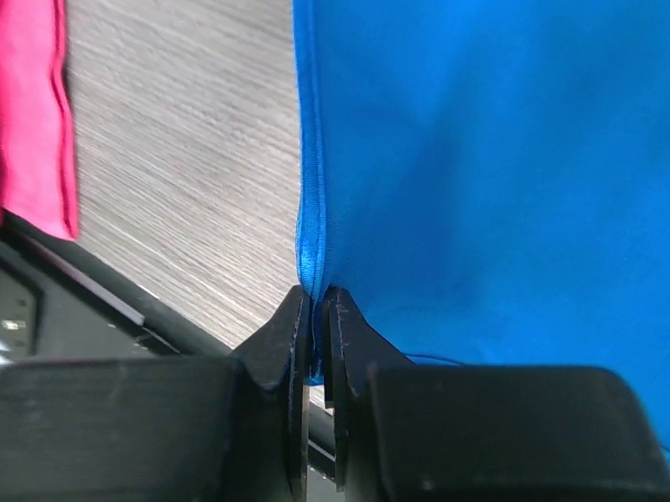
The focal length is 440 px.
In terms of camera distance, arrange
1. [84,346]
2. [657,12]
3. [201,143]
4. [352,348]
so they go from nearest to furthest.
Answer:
1. [352,348]
2. [657,12]
3. [201,143]
4. [84,346]

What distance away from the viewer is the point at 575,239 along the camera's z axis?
155 millimetres

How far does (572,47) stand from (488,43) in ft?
0.086

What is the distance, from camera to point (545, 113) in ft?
0.485

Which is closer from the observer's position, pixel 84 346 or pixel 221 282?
pixel 221 282

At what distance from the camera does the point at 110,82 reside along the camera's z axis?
0.226m

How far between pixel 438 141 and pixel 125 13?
16.7 centimetres

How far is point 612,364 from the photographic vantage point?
16.3cm

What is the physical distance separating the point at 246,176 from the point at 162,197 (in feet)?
0.190

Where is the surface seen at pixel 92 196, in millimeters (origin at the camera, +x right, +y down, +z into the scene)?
(-146, -33, 257)

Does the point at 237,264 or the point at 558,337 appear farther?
the point at 237,264

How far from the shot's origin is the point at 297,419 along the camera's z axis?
93mm

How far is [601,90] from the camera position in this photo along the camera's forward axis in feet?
0.457

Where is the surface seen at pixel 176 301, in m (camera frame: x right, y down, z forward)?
(-0.094, 0.030, 0.256)

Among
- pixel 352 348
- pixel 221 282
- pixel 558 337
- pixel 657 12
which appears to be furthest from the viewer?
pixel 221 282

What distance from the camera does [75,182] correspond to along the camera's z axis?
25.9 cm

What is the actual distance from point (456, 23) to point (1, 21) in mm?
240

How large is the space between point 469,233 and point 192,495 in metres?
0.150

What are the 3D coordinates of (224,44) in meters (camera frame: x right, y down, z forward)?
(-0.050, -0.093, 0.193)

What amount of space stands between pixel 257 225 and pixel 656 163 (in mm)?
162

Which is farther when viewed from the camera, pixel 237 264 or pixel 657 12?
pixel 237 264

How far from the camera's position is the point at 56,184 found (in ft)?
0.847

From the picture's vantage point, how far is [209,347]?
0.864 feet
